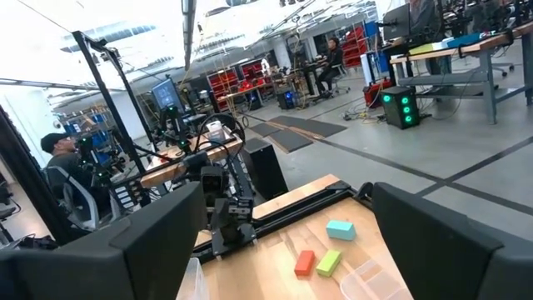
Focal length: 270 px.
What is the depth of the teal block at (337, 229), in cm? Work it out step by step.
Physical span ≈ 6.8 cm
Edge pixels: (326, 228), (355, 232)
Span in the image = √((355 - 326)² + (232 - 228)²) = 29 px
Distance = focal length · physical span / span in the image = 270 · 6.8 / 29 = 63.3 cm
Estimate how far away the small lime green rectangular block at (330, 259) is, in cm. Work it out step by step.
Physical span ≈ 6.3 cm
Edge pixels: (321, 274), (336, 250)
Span in the image = √((336 - 321)² + (274 - 250)²) = 28 px
Distance = focal length · physical span / span in the image = 270 · 6.3 / 28 = 60.8 cm
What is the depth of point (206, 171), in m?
0.577
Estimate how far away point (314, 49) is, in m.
5.735
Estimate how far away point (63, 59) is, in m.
4.278
